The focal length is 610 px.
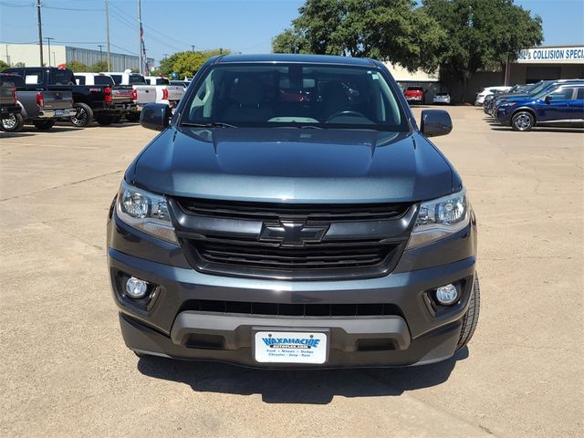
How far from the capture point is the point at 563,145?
17734mm

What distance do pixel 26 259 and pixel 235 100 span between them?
2734mm

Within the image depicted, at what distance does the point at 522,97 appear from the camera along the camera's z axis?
75.6 feet

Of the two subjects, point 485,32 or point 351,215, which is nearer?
point 351,215

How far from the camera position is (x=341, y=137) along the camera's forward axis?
12.0ft

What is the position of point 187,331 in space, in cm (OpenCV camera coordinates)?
(-48, 52, 282)

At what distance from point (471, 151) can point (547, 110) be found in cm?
796

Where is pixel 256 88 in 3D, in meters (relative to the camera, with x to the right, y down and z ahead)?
(-0.25, -0.93, 4.37)

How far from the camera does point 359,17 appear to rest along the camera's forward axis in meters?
44.3

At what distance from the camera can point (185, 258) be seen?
282 centimetres

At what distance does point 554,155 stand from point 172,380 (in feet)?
45.7

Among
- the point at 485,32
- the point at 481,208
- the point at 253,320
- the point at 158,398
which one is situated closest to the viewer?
the point at 253,320

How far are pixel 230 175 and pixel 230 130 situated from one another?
0.99 meters

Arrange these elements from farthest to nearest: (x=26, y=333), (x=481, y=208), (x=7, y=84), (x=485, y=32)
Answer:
1. (x=485, y=32)
2. (x=7, y=84)
3. (x=481, y=208)
4. (x=26, y=333)

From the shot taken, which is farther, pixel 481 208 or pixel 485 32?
pixel 485 32

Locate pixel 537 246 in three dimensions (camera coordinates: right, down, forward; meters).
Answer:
(2.59, 0.29, 6.47)

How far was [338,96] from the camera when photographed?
172 inches

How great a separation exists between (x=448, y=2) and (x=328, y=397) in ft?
186

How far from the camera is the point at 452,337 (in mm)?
3045

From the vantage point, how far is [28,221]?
23.6 feet

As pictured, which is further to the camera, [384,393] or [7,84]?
[7,84]

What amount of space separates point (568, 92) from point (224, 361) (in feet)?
71.6

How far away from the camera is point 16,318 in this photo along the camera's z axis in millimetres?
4258
